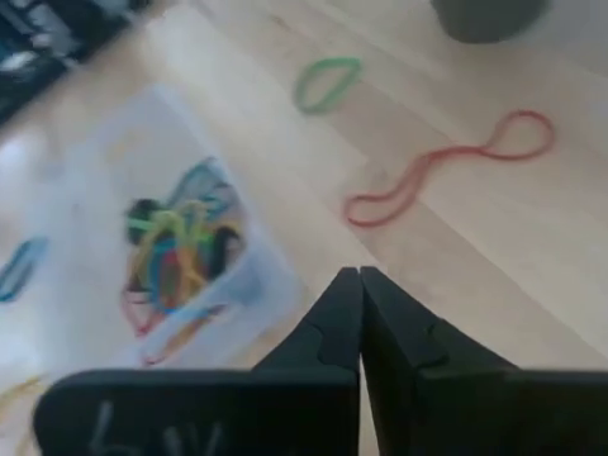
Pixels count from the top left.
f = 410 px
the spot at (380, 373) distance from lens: 8 cm.
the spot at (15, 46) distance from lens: 56 cm.
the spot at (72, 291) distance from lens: 37 cm.
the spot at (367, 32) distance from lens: 38 cm.
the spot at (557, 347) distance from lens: 20 cm.
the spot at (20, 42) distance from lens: 56 cm.
